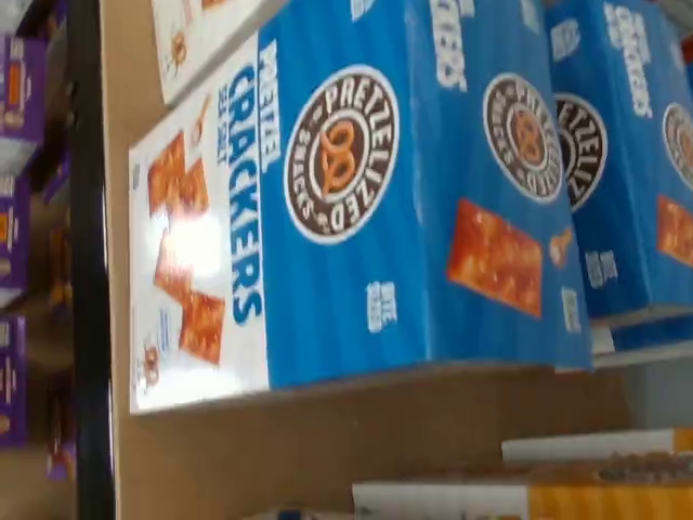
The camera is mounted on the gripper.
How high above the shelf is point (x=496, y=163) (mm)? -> around 220 mm
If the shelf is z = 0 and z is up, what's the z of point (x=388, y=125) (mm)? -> around 204 mm
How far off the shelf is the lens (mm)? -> around 331 mm
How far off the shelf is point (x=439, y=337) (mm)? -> around 214 mm
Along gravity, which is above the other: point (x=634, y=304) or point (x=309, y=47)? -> point (x=634, y=304)
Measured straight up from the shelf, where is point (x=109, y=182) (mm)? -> around 0 mm
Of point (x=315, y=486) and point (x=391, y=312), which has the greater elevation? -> point (x=391, y=312)
